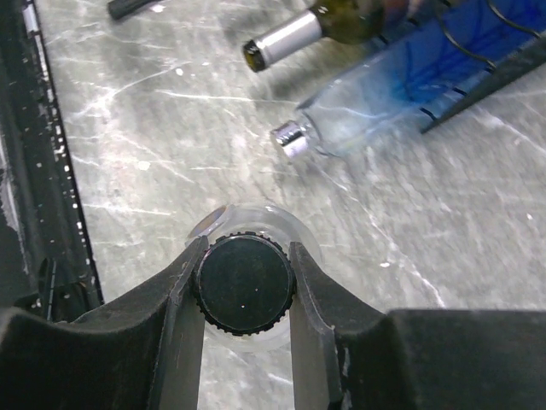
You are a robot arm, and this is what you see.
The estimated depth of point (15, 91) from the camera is 38.6 cm.
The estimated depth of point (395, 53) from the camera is 30.6 cm.
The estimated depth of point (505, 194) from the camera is 37.7 cm.
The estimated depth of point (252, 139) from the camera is 38.2 cm.
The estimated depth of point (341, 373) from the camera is 5.3 cm.
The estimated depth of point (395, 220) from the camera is 37.4 cm.
